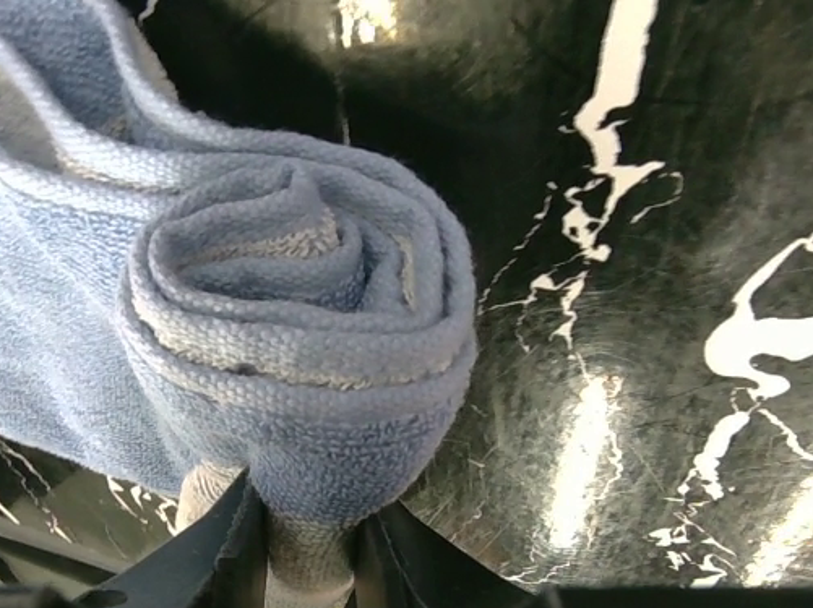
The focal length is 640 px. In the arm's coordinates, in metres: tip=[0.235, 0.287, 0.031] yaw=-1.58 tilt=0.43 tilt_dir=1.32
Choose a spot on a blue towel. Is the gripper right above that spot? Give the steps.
Blue towel: pixel (156, 292)
Where the gripper would land: (346, 414)
Gap right in the image ~ -0.017 m
Gap up in the image ~ 0.062 m
Image right, in the arm's axes = (cos(yaw), sin(yaw)) = (cos(-1.58), sin(-1.58)) = (-0.009, -1.000)
Image up, in the arm's axes = (-sin(yaw), cos(yaw)) = (1.000, -0.009)
Move = gap right * image right + gap up * image up = -0.017 * (-0.009, -1.000) + 0.062 * (1.000, -0.009) = (0.062, 0.016) m
Target = tip + move = (0.235, 0.287) + (0.062, 0.016) = (0.297, 0.303) m
Distance to move = sqrt(0.062**2 + 0.016**2) = 0.064 m
Lined up (within 0.02 m)? 0.064 >= 0.02, so no
